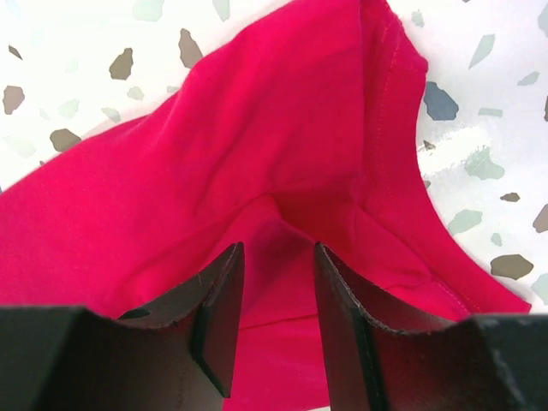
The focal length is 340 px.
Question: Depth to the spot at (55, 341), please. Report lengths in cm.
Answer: I'd estimate 3cm.

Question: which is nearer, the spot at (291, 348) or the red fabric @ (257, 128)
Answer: Should be the red fabric @ (257, 128).

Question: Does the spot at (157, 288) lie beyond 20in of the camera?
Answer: No

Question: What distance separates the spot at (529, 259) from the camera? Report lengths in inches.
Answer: Estimated at 7in.

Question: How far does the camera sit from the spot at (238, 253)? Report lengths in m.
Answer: Looks like 0.13m.

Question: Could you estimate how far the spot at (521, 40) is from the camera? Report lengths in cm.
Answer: Looks like 15cm.

